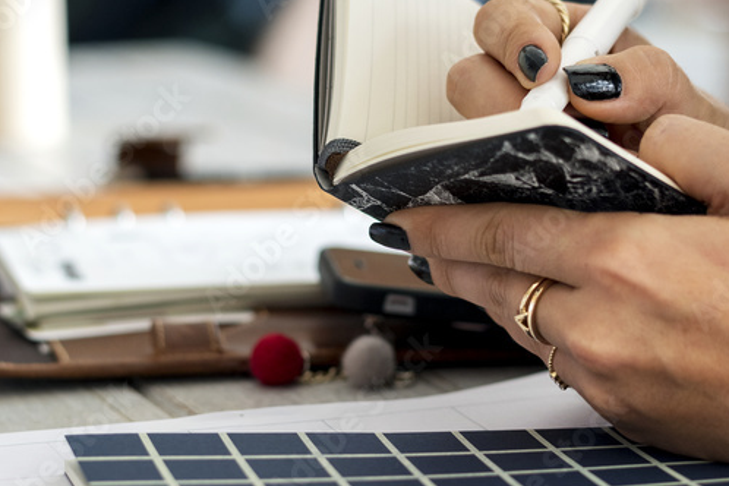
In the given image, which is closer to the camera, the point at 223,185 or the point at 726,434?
the point at 726,434

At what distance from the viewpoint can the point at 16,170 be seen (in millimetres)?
1212

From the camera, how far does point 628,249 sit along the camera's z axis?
52 cm

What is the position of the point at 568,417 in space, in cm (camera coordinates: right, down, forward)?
(9, 8, 59)

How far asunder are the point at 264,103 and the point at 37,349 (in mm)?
889

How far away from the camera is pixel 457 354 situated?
0.69m

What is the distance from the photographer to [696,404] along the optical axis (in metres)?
0.52

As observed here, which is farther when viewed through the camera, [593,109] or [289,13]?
[289,13]

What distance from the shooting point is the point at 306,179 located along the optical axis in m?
1.10

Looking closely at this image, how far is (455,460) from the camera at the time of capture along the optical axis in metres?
0.52

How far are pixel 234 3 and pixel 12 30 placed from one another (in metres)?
1.19

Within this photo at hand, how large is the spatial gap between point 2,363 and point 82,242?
0.18 metres

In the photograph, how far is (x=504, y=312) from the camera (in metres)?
0.57

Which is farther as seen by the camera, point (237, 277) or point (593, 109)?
point (237, 277)

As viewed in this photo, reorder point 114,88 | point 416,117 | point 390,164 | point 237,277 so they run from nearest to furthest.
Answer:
1. point 390,164
2. point 416,117
3. point 237,277
4. point 114,88

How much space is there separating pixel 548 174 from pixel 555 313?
0.07 m

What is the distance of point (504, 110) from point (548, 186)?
8 centimetres

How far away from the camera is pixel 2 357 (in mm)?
665

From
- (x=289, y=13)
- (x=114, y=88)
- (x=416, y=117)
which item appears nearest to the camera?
(x=416, y=117)

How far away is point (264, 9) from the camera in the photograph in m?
2.40

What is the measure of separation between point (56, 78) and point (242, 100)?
27cm

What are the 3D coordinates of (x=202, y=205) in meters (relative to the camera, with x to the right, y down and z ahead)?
(-0.11, -0.03, 0.96)

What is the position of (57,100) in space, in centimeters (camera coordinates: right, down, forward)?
(-30, -14, 135)
